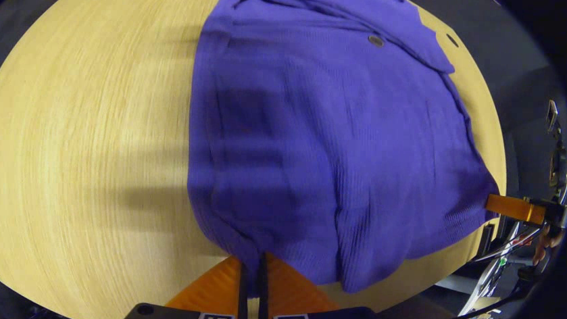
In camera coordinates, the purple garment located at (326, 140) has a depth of 164 mm.
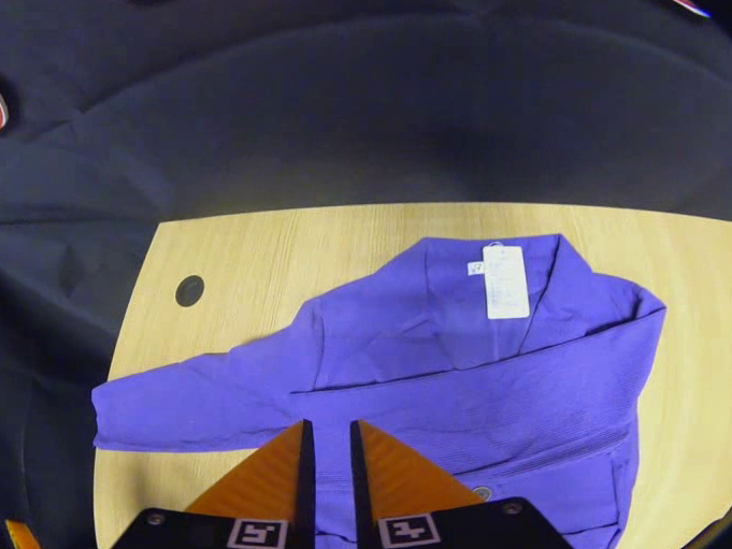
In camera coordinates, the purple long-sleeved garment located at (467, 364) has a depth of 338 mm.
